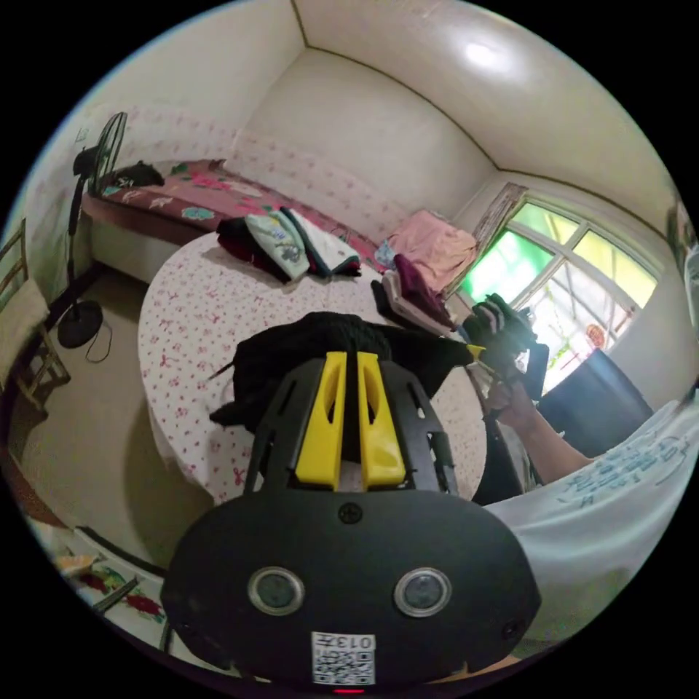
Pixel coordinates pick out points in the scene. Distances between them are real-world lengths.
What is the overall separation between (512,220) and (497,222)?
228 millimetres

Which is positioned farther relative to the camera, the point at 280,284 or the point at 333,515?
the point at 280,284

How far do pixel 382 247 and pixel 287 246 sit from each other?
1.949 m

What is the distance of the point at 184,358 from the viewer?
0.273 metres

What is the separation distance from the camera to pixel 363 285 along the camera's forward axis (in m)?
0.927

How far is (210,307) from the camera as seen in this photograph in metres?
0.366

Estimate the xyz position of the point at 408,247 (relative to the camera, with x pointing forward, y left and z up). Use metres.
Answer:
(2.141, -0.667, 1.239)

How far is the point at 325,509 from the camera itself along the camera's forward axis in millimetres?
47

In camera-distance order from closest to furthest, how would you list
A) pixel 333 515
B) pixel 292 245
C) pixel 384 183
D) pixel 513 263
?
pixel 333 515
pixel 292 245
pixel 513 263
pixel 384 183

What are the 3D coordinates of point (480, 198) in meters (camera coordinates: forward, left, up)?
(1.988, -1.772, 2.149)

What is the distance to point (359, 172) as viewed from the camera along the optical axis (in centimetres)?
195.7

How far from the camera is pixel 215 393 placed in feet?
0.900

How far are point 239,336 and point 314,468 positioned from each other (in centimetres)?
37.8

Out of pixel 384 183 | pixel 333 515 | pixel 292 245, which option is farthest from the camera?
pixel 384 183

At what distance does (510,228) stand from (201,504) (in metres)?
2.976

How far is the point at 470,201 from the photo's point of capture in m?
2.145

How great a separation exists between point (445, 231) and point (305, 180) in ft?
5.869

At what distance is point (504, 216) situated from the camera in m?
1.623

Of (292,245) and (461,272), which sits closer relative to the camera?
(292,245)

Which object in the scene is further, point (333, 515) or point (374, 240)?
point (374, 240)

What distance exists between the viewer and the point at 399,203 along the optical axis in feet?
7.388

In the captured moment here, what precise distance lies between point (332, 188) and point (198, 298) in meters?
2.593

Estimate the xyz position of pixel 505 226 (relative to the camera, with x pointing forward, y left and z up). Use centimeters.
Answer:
(170.2, -180.5, 150.3)
